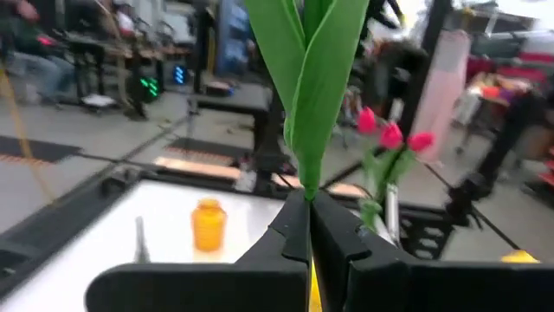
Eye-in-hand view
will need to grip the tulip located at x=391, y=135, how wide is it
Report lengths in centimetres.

That'd be about 3.8 cm.

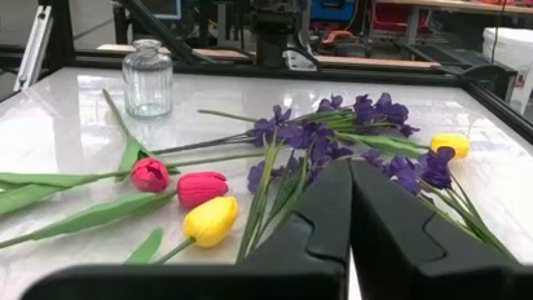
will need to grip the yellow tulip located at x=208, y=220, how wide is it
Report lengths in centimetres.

That'd be about 3.1 cm.

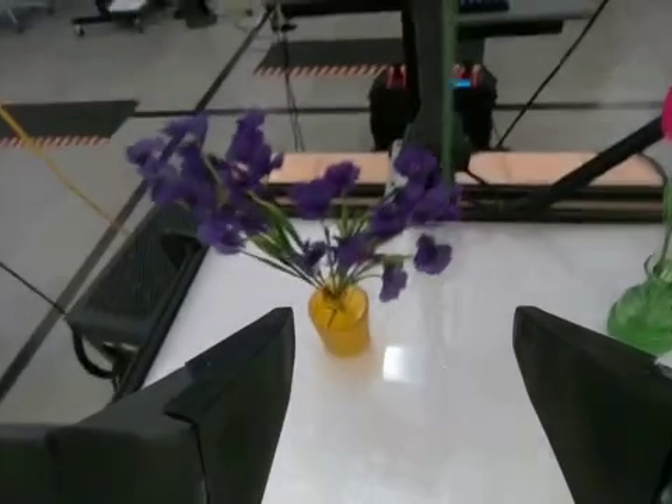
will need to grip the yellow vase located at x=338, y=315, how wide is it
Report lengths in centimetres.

That'd be about 6.0 cm.

